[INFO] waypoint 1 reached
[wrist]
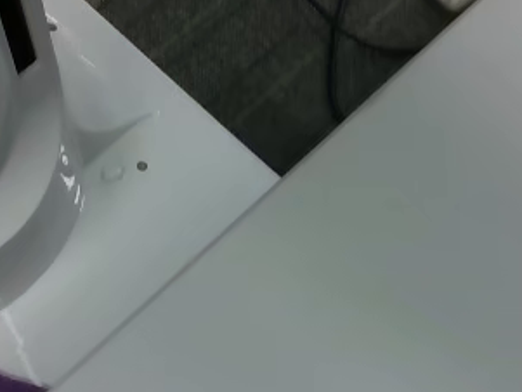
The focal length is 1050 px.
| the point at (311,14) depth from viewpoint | 1.150 metres |
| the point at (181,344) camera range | 0.215 metres |
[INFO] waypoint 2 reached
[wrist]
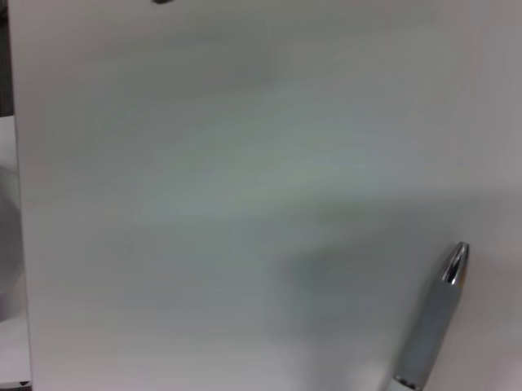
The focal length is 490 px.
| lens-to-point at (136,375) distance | 0.198 metres |
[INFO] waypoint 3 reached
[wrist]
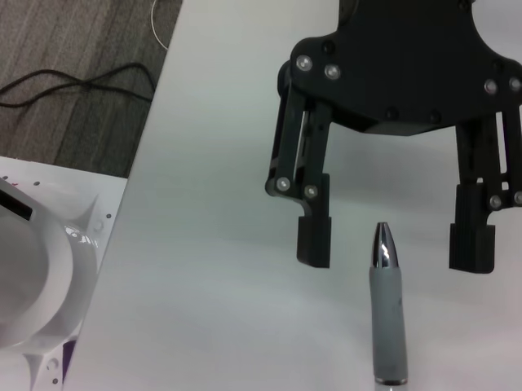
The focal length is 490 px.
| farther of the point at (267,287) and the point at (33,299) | the point at (33,299) |
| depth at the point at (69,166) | 1.109 metres |
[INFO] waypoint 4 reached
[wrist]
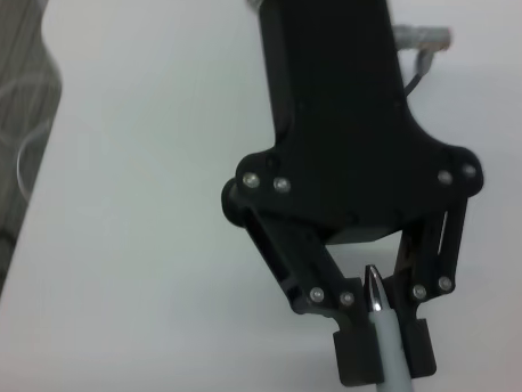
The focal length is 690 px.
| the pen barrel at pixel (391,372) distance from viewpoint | 0.173 metres |
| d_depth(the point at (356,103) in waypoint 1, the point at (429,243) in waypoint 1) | 0.878 metres |
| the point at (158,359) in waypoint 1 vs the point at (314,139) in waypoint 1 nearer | the point at (158,359) in waypoint 1 |
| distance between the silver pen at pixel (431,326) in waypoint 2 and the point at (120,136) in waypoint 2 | 0.143 metres |
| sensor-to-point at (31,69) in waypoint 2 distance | 0.213 metres |
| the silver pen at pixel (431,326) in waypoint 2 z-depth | 0.180 metres |
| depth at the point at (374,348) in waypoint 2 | 0.190 metres |
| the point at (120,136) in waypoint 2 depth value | 0.207 metres |
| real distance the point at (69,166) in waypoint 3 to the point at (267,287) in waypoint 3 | 0.969 metres |
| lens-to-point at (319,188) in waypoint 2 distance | 0.197 metres |
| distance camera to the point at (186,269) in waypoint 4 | 0.315 metres |
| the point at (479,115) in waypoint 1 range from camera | 0.242 metres |
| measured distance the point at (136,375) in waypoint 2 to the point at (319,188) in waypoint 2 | 0.104 metres |
